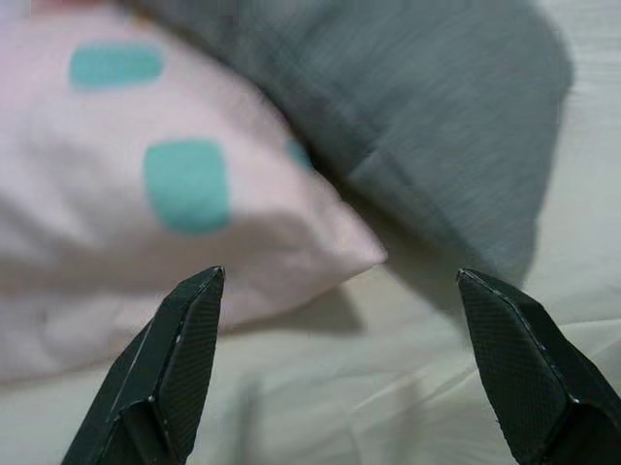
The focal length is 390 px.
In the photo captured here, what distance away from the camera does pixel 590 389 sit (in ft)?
0.220

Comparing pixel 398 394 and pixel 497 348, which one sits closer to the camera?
pixel 497 348

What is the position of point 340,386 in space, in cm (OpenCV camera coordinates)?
(1.4, 7.8, 19.5)

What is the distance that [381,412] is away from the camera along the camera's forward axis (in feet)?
0.643

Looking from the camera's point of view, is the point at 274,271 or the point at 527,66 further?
the point at 527,66

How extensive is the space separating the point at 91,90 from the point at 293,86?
0.314 feet

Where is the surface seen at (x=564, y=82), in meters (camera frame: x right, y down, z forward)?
(0.174, -0.101, 0.270)

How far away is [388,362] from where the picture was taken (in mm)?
197

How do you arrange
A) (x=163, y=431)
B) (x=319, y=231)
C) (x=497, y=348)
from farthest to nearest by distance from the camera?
(x=319, y=231) > (x=497, y=348) > (x=163, y=431)

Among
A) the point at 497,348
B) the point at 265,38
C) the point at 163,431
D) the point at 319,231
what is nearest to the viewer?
the point at 163,431

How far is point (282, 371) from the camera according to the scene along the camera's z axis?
19.7 centimetres

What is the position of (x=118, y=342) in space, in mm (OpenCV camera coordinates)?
(-98, 57, 199)

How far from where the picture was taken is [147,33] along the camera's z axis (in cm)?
23.0

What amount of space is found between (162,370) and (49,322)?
166 millimetres

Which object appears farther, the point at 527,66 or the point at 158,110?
the point at 527,66

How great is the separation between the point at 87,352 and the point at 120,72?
143 millimetres

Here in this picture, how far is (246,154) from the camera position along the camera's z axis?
0.166 metres

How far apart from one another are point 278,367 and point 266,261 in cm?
6.3

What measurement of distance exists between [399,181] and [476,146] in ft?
0.111

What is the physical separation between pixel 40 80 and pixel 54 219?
0.077 meters

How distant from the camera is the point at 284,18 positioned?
0.601 feet

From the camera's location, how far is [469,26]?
18.6cm

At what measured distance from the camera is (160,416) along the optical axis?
0.221 feet
